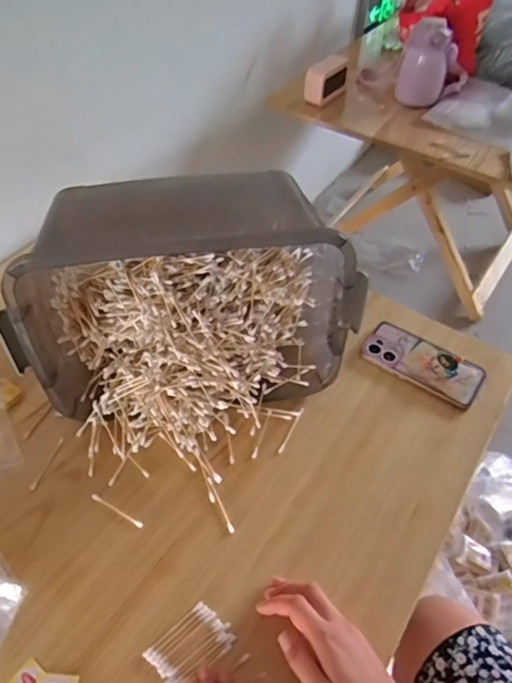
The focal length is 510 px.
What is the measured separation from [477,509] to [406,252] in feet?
3.05

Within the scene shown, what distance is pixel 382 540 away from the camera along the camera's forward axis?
1.847 feet

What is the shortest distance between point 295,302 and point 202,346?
0.14 meters

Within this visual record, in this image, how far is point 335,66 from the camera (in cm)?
123.8

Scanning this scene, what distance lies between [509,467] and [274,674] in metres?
0.87

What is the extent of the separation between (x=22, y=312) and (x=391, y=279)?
1381 millimetres

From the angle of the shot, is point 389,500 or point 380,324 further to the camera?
point 380,324

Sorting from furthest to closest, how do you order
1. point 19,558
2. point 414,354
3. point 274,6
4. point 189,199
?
1. point 274,6
2. point 414,354
3. point 189,199
4. point 19,558

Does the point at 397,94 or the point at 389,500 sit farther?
the point at 397,94

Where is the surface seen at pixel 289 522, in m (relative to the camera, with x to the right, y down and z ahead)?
(0.038, 0.205, 0.572)

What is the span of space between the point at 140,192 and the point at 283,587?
1.535ft

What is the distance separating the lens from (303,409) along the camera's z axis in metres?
0.67

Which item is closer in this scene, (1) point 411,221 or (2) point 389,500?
(2) point 389,500

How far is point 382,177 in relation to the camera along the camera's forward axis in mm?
1941

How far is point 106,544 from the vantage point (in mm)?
557

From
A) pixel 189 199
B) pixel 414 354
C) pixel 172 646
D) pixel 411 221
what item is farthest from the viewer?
pixel 411 221

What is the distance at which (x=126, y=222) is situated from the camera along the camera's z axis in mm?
614

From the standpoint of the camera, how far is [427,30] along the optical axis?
1.17 m

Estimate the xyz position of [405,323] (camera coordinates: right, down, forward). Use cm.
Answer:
(22.8, -2.7, 78.3)

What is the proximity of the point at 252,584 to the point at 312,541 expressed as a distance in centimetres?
7.9

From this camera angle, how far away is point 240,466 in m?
0.62

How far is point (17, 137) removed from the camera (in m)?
0.87

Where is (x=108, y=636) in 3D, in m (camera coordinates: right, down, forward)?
(-0.148, 0.295, 0.503)
